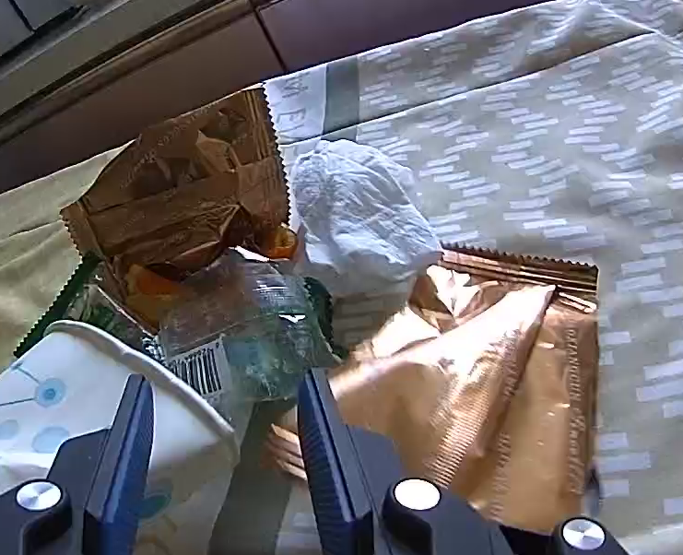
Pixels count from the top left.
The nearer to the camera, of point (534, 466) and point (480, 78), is point (534, 466).
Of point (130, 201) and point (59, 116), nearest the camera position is point (130, 201).
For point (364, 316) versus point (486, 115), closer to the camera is point (364, 316).
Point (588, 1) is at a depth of 11.1 inches.
